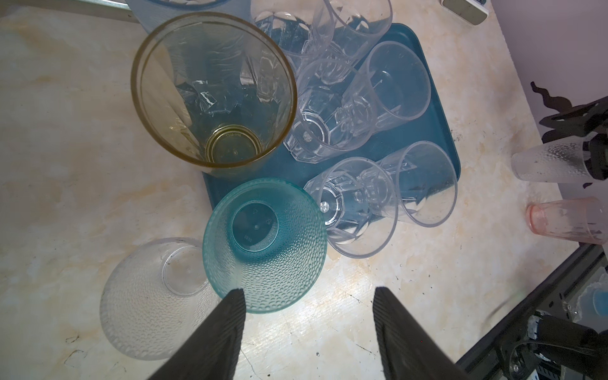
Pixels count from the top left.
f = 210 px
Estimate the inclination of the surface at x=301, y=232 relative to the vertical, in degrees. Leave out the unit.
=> 1
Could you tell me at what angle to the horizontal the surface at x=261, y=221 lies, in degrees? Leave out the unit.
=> 2
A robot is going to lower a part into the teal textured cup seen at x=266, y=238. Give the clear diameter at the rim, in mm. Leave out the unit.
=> 72
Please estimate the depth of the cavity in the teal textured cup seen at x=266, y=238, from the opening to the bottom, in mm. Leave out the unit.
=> 111
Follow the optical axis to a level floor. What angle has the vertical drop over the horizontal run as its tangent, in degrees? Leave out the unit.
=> 70
